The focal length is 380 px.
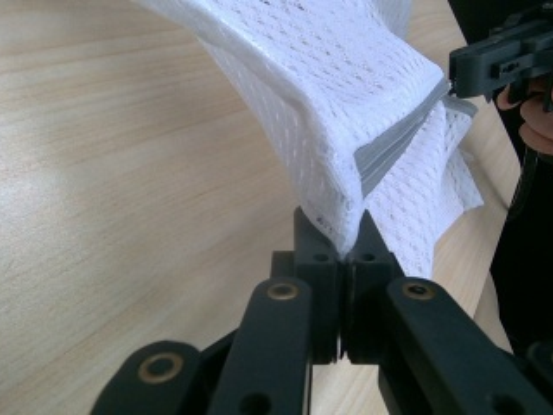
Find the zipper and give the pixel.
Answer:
(396, 147)

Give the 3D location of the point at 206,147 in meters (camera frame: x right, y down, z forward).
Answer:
(-0.027, -0.023, 0.146)

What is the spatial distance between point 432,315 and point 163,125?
11.0 centimetres

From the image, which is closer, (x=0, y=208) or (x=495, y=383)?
(x=495, y=383)

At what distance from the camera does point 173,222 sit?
129 millimetres

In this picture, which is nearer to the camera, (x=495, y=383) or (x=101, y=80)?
(x=495, y=383)

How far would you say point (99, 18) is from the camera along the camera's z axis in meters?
0.129

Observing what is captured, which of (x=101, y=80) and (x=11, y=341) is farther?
(x=101, y=80)

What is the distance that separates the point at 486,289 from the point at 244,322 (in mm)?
312

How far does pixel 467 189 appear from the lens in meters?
0.328

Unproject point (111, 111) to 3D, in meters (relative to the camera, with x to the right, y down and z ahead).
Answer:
(-0.054, -0.031, 0.124)

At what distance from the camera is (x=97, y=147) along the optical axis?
118mm

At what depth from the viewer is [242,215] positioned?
15.1 centimetres

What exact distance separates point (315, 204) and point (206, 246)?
54 mm

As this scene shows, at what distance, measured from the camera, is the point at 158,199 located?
127 mm

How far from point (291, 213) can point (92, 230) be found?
0.277 ft

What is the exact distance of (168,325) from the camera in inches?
4.69

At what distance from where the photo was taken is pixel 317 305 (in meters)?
0.078
